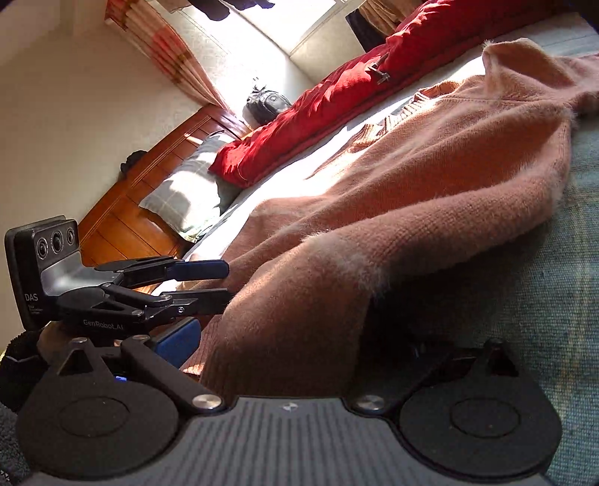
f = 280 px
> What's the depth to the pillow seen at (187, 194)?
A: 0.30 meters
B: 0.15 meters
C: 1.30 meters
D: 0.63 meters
C
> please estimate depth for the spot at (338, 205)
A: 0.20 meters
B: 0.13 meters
A
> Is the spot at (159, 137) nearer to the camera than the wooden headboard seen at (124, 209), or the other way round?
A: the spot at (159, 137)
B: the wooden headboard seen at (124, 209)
B
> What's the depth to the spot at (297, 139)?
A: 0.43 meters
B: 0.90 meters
B
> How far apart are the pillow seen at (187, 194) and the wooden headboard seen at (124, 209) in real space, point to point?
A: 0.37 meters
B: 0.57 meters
A
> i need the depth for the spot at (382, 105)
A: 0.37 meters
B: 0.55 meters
B
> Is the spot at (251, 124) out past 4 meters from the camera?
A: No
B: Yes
A
